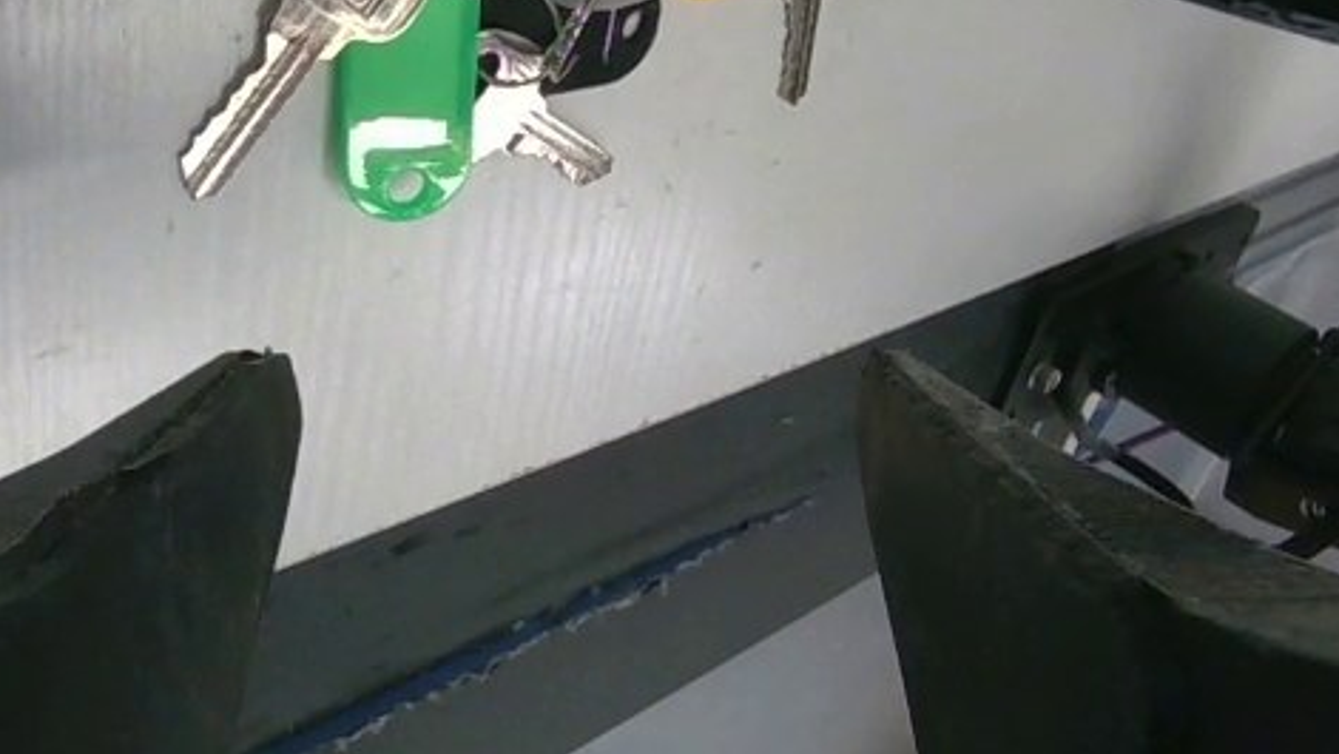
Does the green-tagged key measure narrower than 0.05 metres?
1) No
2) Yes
2)

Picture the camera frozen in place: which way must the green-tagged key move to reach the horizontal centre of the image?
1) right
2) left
1)

